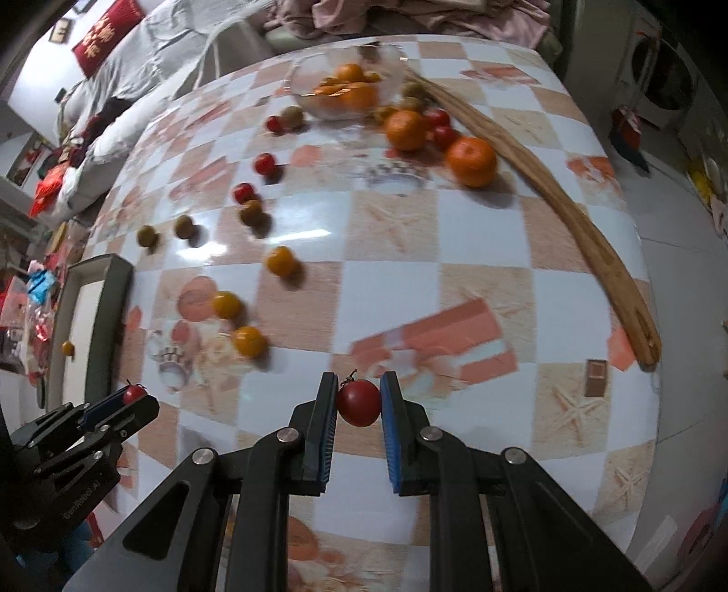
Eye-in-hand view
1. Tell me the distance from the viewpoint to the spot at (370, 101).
The depth is 0.209 metres.
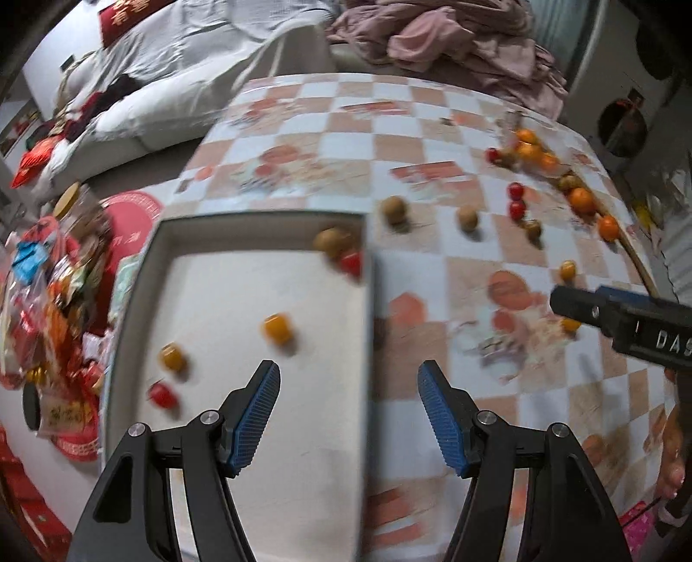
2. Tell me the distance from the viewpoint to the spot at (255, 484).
The depth is 0.152 metres.
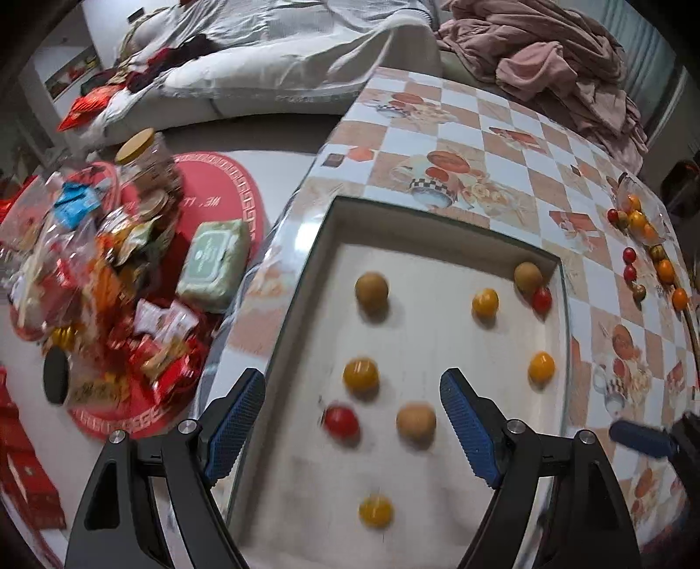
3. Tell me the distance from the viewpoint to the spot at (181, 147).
The depth is 1.155 metres.
